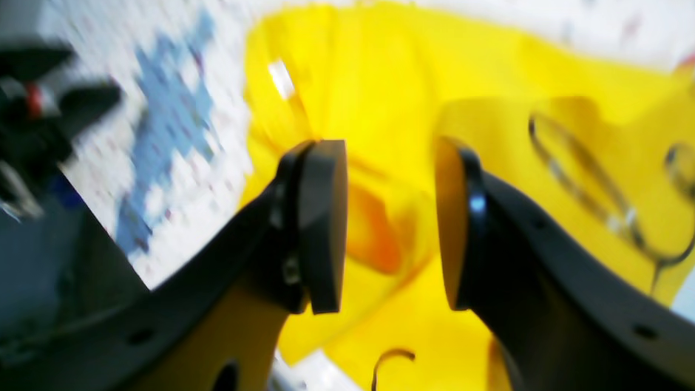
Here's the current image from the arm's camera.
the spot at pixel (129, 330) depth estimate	60 mm
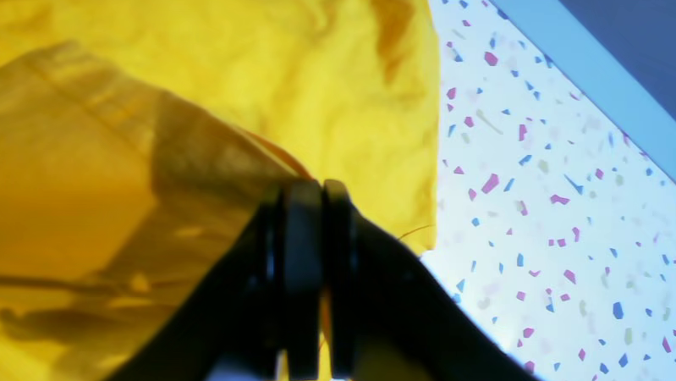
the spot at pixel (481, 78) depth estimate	368 mm
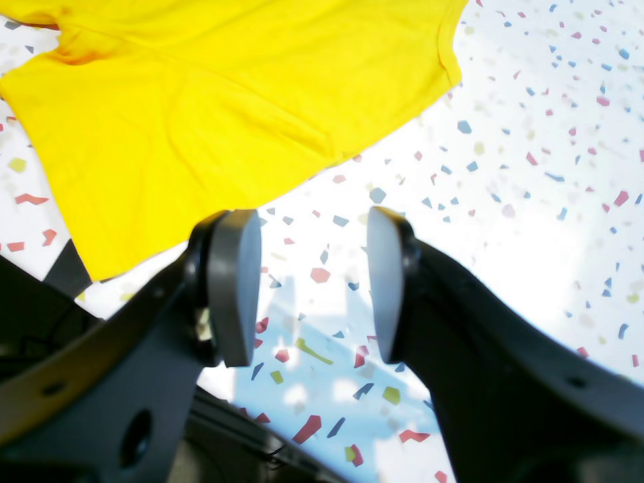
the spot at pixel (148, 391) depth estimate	68 mm
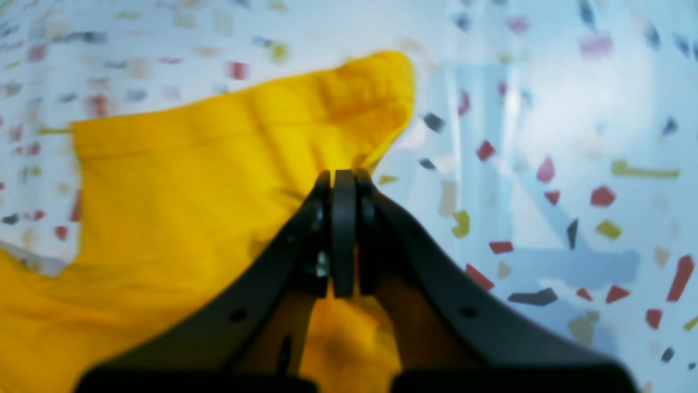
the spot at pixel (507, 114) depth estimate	137 mm
